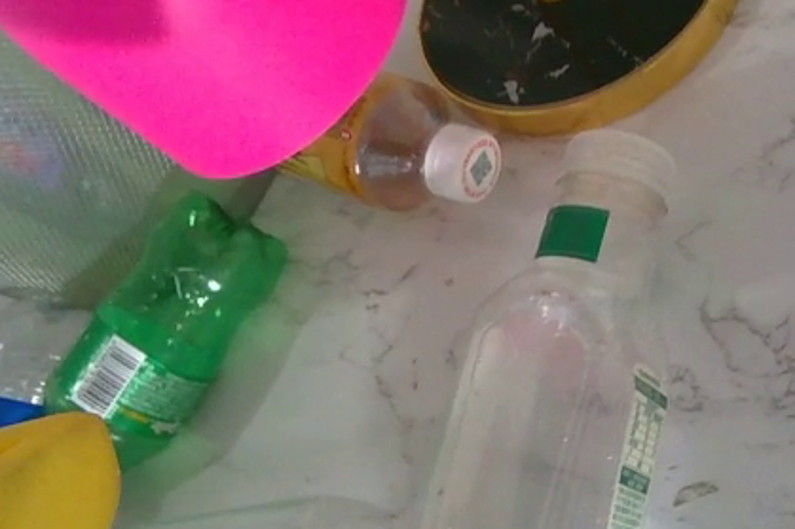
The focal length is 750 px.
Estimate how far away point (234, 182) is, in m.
0.381
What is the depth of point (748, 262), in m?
0.260
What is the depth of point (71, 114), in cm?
31.3
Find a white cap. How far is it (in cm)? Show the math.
Position in the image: (463, 162)
Endpoints: (425, 156), (500, 171)
Span in pixels = sqrt((500 - 425)^2 + (171 - 156)^2) = 76 px
True span ≈ 3.2 cm
Distance from the camera = focal length * true span / span in pixels = 750 * 3.2 / 76 = 31.6 cm
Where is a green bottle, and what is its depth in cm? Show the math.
Position in the image: (143, 366)
Endpoints: (111, 294), (221, 368)
Span in pixels = sqrt((221 - 111)^2 + (368 - 294)^2) = 133 px
True span ≈ 5.8 cm
Distance from the camera = focal length * true span / span in pixels = 750 * 5.8 / 133 = 32.7 cm
